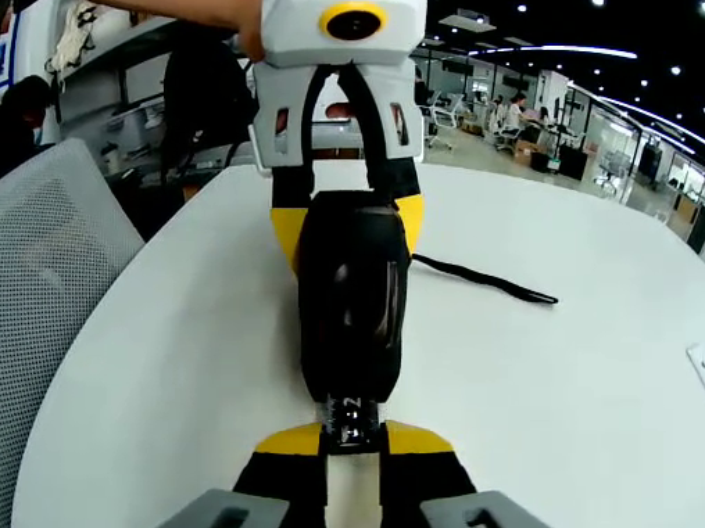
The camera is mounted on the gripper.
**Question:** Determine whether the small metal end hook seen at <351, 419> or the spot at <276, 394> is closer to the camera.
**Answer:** The small metal end hook seen at <351, 419>.

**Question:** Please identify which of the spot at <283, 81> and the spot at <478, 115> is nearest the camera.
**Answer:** The spot at <283, 81>.

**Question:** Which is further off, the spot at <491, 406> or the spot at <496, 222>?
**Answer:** The spot at <496, 222>.

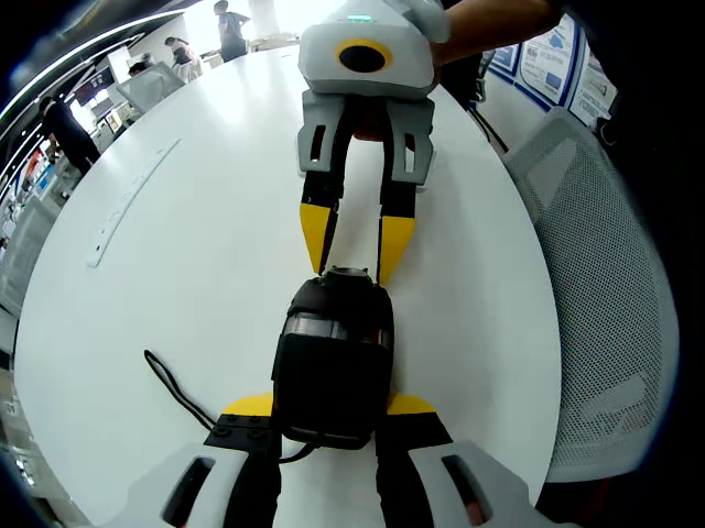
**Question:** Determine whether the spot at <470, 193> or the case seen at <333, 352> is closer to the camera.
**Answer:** The case seen at <333, 352>.

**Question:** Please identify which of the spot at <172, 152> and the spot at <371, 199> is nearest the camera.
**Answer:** The spot at <371, 199>.

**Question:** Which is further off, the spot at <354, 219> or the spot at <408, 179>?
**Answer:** The spot at <354, 219>.

